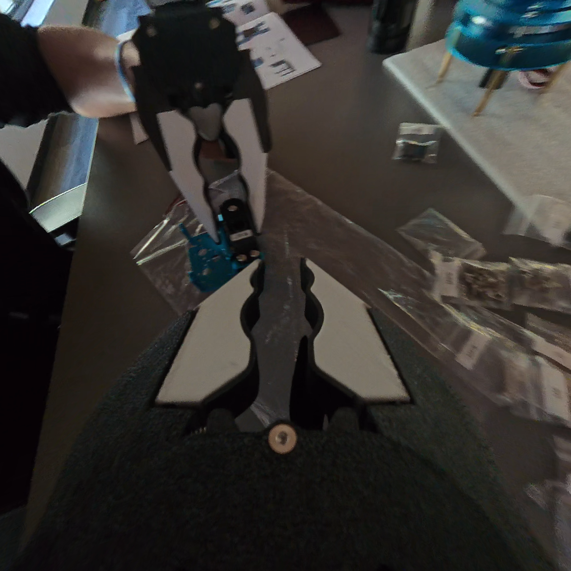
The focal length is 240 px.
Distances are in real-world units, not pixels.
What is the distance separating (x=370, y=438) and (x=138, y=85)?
24.8 centimetres

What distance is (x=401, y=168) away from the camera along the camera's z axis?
246 mm

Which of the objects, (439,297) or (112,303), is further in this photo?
(112,303)

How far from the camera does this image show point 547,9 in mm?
189

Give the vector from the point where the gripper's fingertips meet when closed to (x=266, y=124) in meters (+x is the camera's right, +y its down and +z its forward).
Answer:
(-0.014, -0.113, 0.038)

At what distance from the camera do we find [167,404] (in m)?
0.062

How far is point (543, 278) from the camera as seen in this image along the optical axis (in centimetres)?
17.6

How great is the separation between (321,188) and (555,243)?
0.196 m

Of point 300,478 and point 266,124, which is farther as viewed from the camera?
point 266,124

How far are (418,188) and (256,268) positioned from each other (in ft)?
0.661

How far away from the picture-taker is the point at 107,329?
0.224 m

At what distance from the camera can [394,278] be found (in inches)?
7.81

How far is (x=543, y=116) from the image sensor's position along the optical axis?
0.238 meters

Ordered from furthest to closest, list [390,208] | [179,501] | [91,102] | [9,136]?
[9,136] > [91,102] > [390,208] > [179,501]

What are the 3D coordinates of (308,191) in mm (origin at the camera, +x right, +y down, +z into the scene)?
(24, -99, 253)

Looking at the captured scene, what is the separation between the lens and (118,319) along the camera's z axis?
227 millimetres

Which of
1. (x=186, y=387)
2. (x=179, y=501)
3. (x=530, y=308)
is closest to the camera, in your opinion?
(x=179, y=501)

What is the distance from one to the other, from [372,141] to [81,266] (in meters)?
0.350

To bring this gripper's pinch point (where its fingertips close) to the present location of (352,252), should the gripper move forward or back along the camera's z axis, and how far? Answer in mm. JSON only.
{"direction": "forward", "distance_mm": 63}

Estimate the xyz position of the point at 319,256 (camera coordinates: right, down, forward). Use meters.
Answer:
(0.031, -0.027, 0.220)

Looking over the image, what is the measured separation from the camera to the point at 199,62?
174 millimetres

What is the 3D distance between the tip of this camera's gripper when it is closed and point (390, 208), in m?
0.139

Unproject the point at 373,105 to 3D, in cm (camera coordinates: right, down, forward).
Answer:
(10.7, -22.0, 29.3)

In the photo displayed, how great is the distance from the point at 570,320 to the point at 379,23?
402 millimetres

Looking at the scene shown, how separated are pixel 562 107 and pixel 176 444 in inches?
16.16

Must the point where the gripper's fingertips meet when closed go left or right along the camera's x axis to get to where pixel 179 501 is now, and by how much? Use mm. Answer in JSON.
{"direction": "left", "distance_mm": 18}

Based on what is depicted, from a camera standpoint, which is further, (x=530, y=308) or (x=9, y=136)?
(x=9, y=136)
